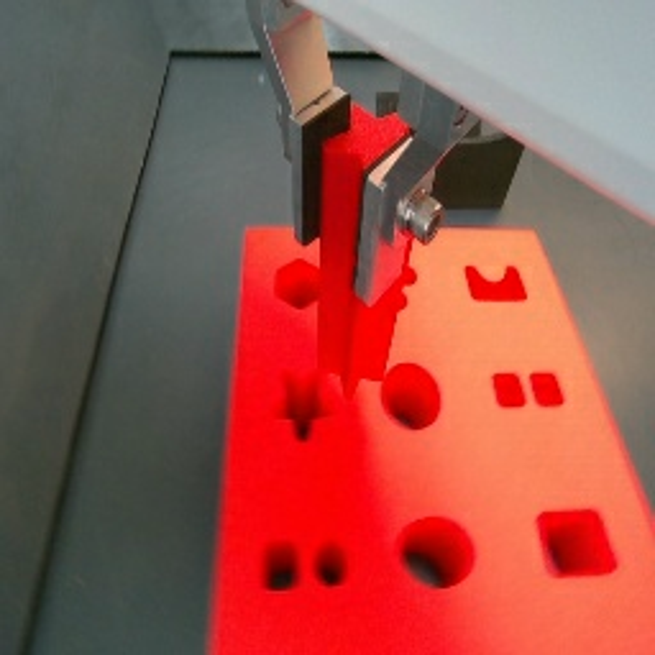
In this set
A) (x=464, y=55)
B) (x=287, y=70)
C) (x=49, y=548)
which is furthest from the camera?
(x=49, y=548)

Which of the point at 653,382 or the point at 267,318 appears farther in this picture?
the point at 653,382

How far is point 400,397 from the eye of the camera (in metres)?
0.271

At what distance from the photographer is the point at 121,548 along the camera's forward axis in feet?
0.803

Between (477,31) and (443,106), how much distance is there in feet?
0.110

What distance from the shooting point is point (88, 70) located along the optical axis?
386 mm

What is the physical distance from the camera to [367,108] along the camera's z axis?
0.484 meters

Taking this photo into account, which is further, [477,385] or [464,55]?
[477,385]

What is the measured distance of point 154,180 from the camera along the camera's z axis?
407mm

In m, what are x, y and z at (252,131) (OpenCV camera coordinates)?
(-0.077, -0.170, 0.455)

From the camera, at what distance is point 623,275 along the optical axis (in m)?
0.370

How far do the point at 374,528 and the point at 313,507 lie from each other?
0.108ft

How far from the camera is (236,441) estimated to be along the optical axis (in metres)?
0.227

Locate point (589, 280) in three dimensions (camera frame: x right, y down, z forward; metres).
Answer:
(0.248, -0.035, 0.365)

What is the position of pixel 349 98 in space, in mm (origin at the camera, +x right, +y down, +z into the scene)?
(10, -58, 134)

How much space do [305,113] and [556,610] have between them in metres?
0.205

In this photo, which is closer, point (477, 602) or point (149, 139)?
point (477, 602)

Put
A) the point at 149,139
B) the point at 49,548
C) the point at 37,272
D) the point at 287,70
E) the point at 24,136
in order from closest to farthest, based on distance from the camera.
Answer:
the point at 287,70 < the point at 49,548 < the point at 37,272 < the point at 24,136 < the point at 149,139

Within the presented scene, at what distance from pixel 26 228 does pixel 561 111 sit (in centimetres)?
33.7

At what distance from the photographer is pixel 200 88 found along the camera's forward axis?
1.615 ft

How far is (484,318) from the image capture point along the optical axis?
0.904 ft

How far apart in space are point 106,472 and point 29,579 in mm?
58

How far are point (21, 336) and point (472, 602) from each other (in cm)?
29.4
